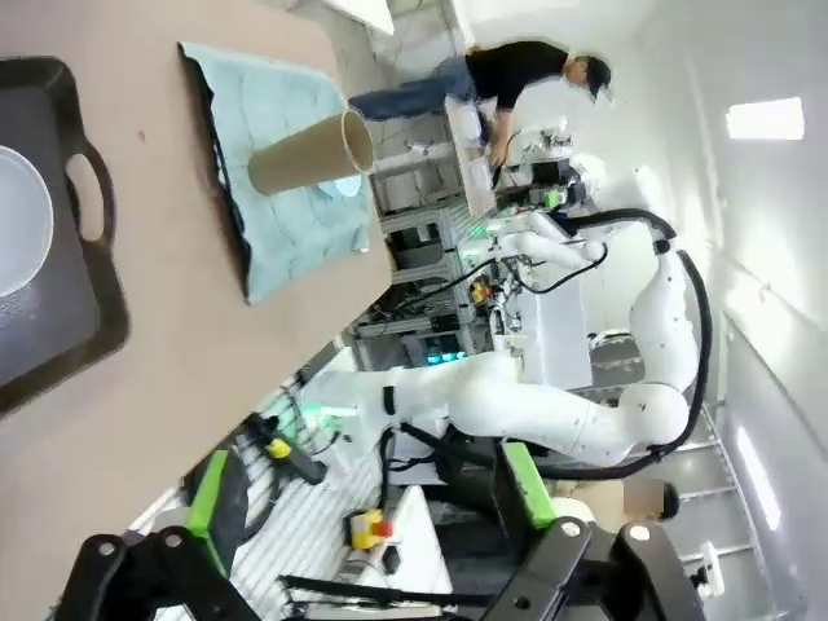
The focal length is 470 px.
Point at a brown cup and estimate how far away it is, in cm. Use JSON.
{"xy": [331, 149], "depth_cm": 53.6}
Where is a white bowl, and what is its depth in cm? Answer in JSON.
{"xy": [27, 216], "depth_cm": 27.4}
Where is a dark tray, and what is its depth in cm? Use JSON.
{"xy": [65, 322], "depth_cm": 33.6}
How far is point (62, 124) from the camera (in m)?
0.326
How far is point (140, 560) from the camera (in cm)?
8.8
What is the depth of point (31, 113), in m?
0.297
